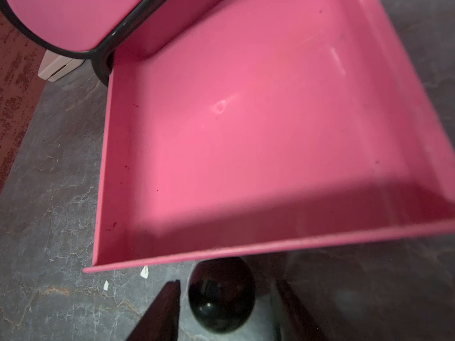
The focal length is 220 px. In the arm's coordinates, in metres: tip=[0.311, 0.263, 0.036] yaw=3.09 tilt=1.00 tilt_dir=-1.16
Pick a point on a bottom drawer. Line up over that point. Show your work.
Bottom drawer: at (251, 132)
Spot straight below the gripper: (222, 293)
Gap right in the image ~ 0.012 m
Gap up in the image ~ 0.079 m
Image right, in the arm's axes = (cos(yaw), sin(yaw)) = (cos(3.09), sin(3.09)) = (-0.999, 0.052)
Image up, in the arm's axes = (-sin(yaw), cos(yaw)) = (-0.052, -0.999)
Move = gap right * image right + gap up * image up = 0.012 * (-0.999, 0.052) + 0.079 * (-0.052, -0.999) = (-0.016, -0.078) m
Goal = tip + move = (0.311, 0.263) + (-0.016, -0.078) = (0.295, 0.185) m
Length of the move = sqrt((-0.016)**2 + (-0.078)**2) = 0.080 m
Lined up before the move (within 0.02 m)? 0.080 >= 0.02, so no
